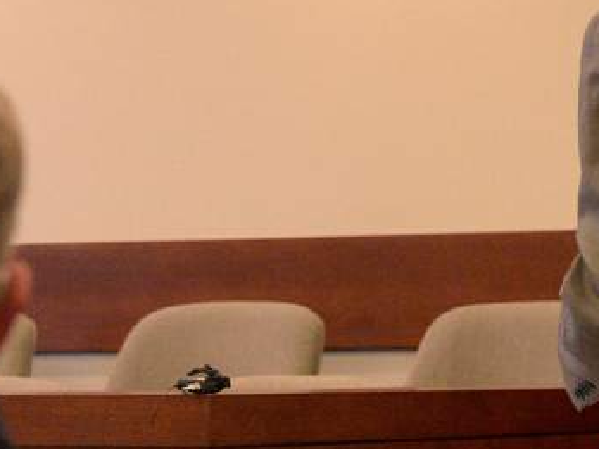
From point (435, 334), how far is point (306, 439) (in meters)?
2.81

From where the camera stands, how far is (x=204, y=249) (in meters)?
12.9

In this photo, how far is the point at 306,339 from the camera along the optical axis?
10545 mm

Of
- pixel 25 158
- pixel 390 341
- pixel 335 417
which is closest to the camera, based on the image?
pixel 25 158

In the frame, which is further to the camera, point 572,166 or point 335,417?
point 572,166

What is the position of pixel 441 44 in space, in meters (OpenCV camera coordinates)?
(0.42, -0.53, 12.62)

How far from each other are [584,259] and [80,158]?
9.25 metres

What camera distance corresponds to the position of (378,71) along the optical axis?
12762mm

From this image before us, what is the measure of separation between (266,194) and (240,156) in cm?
15

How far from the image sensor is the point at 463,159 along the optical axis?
1251 cm

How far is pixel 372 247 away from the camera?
1251 centimetres

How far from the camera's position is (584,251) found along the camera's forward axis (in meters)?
4.27

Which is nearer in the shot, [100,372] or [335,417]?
[335,417]

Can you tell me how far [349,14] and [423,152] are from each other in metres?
0.52

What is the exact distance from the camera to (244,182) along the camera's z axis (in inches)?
513

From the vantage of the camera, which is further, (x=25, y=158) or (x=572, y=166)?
(x=572, y=166)

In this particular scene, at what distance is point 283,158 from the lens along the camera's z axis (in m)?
12.9

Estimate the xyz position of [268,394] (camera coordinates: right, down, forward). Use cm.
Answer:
(-5, 26, 669)

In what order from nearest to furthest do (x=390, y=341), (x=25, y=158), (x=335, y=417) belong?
(x=25, y=158), (x=335, y=417), (x=390, y=341)

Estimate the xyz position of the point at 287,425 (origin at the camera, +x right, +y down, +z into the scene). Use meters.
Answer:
(-0.02, 0.31, 6.67)

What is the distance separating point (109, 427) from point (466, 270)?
566 cm

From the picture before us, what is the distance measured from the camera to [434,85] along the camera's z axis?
12.6 metres

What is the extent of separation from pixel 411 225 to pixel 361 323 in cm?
35
